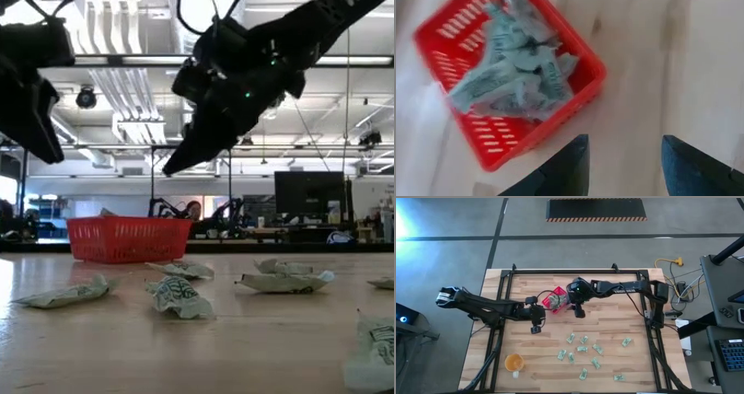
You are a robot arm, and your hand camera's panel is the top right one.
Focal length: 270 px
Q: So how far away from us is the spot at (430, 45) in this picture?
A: Depth: 256 millimeters.
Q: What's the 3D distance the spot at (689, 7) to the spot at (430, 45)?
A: Approximately 235 millimeters.
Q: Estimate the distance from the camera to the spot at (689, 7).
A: It's roughly 225 millimeters from the lens.
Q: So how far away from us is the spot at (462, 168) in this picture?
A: Looks like 268 millimeters.
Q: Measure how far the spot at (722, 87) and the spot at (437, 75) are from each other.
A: Approximately 233 millimeters.
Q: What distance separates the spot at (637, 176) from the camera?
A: 208 millimeters.
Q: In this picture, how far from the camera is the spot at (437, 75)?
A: Around 231 millimeters.
